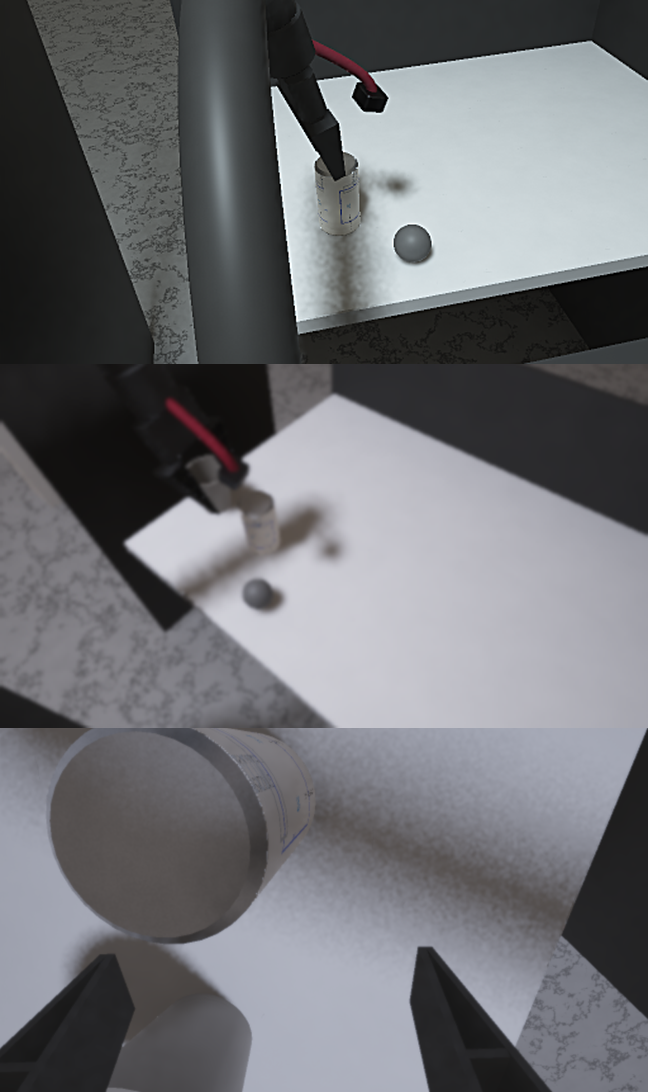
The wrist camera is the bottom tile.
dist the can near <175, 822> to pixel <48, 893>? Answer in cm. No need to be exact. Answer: 20 cm.
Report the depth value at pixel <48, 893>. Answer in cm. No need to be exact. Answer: 27 cm.
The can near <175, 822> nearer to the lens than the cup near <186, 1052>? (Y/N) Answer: Y.
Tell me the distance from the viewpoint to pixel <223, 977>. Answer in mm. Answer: 278 mm.
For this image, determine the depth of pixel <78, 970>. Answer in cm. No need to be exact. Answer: 29 cm.
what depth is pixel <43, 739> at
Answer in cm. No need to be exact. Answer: 24 cm.
